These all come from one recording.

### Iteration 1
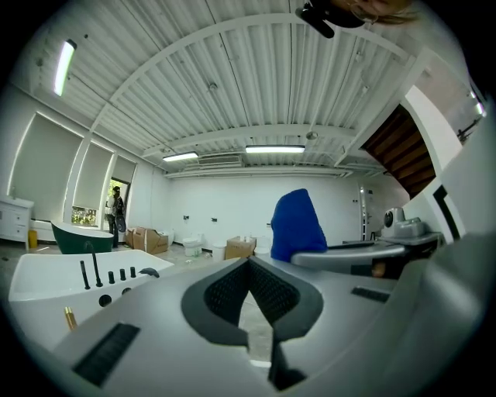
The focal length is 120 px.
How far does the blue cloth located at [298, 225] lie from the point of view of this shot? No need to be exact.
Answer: 0.1 meters.

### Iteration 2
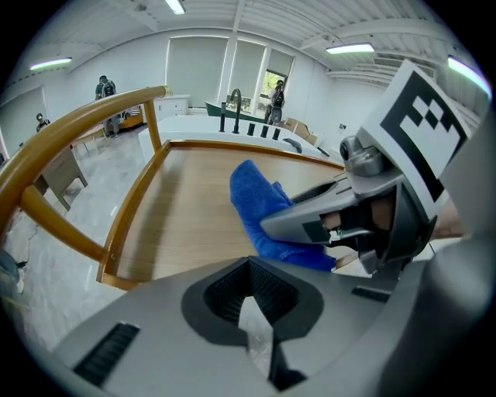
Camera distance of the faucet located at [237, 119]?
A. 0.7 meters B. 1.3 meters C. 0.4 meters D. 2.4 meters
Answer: A.
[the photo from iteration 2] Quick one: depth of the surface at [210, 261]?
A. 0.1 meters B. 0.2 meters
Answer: A.
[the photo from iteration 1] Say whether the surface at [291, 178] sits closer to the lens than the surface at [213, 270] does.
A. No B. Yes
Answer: A.
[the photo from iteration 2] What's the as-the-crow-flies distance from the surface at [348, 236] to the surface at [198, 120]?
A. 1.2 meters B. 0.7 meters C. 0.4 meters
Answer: A.
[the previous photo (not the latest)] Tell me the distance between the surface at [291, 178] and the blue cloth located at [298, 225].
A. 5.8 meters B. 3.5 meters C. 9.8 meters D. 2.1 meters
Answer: B.
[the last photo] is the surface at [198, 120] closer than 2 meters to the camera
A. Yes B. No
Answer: A.
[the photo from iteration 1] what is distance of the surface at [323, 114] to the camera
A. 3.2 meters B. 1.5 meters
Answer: B.
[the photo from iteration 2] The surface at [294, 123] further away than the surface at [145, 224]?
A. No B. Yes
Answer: B.
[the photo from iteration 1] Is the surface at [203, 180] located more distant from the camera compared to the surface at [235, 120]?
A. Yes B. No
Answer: A.
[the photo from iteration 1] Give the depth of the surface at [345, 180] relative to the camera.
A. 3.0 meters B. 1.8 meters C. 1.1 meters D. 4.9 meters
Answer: A.
